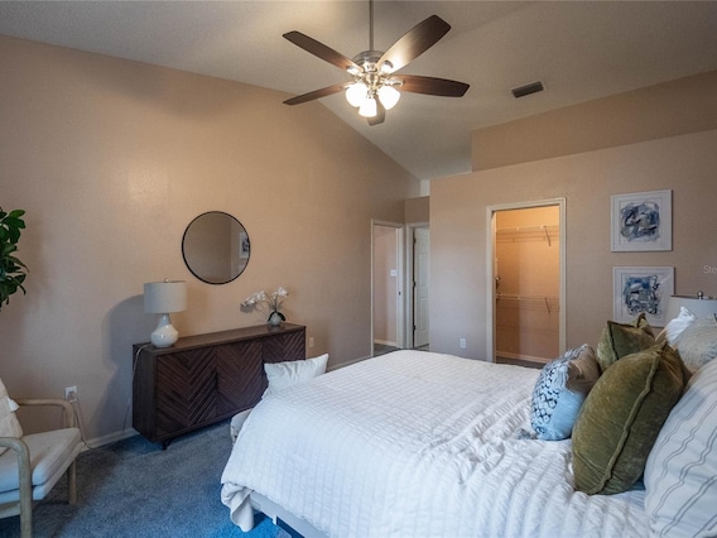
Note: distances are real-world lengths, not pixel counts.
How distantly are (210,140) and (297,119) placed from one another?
3.86ft

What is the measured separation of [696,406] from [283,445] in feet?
4.71

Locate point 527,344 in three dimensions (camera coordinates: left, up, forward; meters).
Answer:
(-2.38, -1.07, 5.39)

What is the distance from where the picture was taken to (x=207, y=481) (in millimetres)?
2358

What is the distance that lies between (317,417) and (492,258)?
3.31m

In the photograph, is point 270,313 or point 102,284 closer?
point 102,284

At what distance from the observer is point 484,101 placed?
4.13 m

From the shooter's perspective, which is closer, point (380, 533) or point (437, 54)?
point (380, 533)

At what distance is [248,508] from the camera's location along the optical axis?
1.88 meters

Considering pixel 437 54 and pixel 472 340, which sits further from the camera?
pixel 472 340

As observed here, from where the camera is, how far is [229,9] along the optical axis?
2580 mm

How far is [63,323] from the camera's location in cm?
269

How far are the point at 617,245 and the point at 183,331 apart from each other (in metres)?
4.12

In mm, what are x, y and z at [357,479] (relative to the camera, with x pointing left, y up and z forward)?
(5, -774, 1376)

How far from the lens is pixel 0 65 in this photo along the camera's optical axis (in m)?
2.45

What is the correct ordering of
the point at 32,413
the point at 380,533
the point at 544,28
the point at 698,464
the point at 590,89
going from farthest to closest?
the point at 590,89 → the point at 544,28 → the point at 32,413 → the point at 380,533 → the point at 698,464

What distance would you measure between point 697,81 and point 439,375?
3777mm

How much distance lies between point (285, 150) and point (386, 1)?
6.24ft

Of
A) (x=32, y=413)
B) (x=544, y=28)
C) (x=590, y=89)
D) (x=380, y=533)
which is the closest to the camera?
(x=380, y=533)

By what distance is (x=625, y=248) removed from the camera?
11.7ft

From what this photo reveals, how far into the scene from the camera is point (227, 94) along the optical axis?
12.0 ft

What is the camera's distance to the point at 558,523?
1030 mm

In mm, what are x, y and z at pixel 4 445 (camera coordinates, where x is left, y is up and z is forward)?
(1576, -783, 1601)
